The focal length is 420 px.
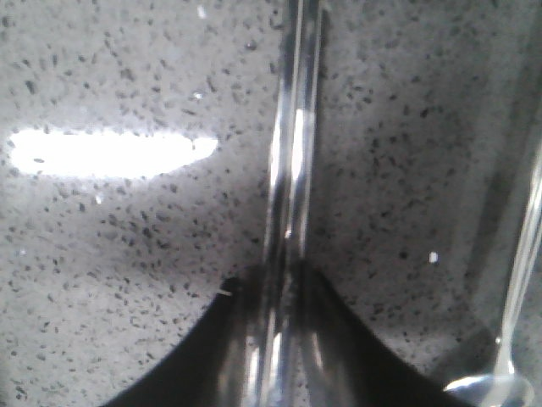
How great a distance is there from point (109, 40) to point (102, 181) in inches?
1.44

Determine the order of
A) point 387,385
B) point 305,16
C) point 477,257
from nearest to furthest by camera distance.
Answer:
point 387,385 → point 305,16 → point 477,257

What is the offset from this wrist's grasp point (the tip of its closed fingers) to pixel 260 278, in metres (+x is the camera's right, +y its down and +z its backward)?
(-0.005, -0.007, -0.007)

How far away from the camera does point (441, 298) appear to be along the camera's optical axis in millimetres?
127

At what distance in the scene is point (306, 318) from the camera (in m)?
0.111

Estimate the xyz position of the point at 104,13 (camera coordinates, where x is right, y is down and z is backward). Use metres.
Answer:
(-0.039, -0.043, -0.101)

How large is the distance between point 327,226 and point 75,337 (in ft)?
0.279

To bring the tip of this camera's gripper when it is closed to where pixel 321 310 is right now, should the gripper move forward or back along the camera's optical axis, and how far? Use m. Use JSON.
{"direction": "back", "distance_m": 0.025}

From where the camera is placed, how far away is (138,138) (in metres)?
0.111

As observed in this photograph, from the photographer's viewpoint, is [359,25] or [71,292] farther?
[71,292]

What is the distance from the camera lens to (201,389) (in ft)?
0.214

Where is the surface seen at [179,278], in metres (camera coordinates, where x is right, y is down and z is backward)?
(-0.026, 0.025, -0.124)

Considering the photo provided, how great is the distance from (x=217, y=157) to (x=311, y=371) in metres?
0.060

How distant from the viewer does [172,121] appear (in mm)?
109

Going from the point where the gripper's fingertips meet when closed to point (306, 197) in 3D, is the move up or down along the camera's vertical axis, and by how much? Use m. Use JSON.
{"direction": "up", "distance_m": 0.031}

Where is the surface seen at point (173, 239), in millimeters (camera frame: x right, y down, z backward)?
(-27, 13, -120)

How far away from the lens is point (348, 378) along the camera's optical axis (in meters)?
0.067

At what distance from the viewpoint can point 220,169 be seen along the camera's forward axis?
114 millimetres

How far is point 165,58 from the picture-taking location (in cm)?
10.4

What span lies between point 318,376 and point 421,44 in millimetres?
84

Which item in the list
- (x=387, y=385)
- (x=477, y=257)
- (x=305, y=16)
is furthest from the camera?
(x=477, y=257)

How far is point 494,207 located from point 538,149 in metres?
0.019

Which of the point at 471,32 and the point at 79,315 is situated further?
the point at 79,315

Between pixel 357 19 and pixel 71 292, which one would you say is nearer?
pixel 357 19

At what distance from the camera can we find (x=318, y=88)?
107 millimetres

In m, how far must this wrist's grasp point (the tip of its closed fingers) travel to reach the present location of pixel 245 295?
0.013

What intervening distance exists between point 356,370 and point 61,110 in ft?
0.305
